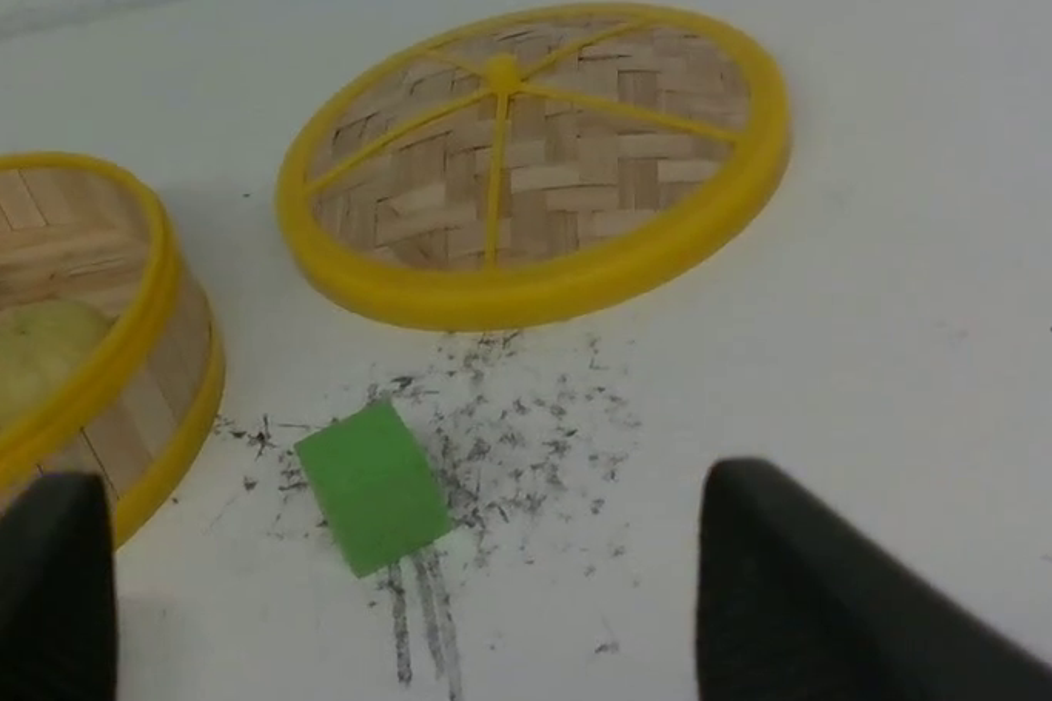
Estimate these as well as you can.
In this image, is the green cube at (365, 464) narrower than 0.02 metres?
No.
The basket at (37, 225) or the green cube at (365, 464): which one is farther away from the camera?
basket
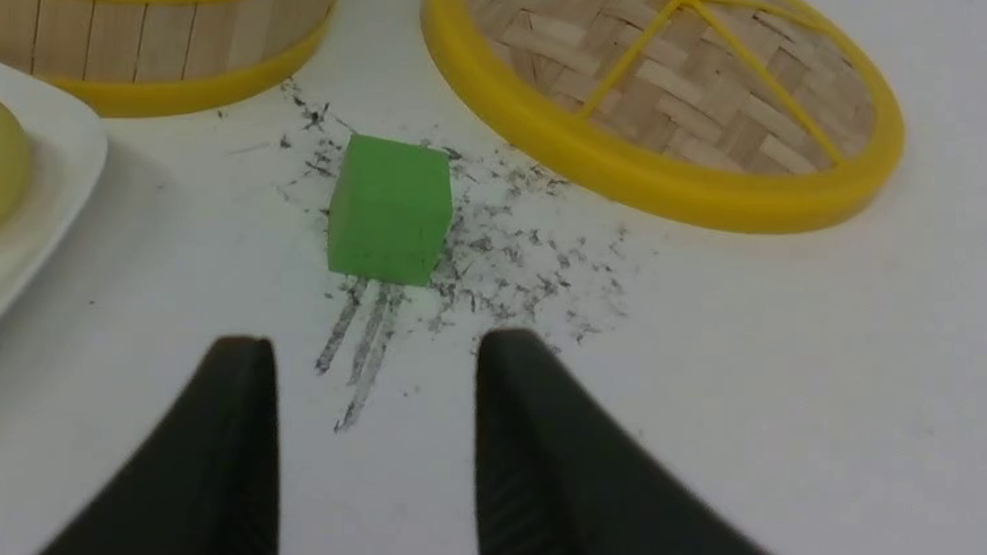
The green cube at (392, 201) or the woven lid at (645, 62): which one is farther away from the camera?
woven lid
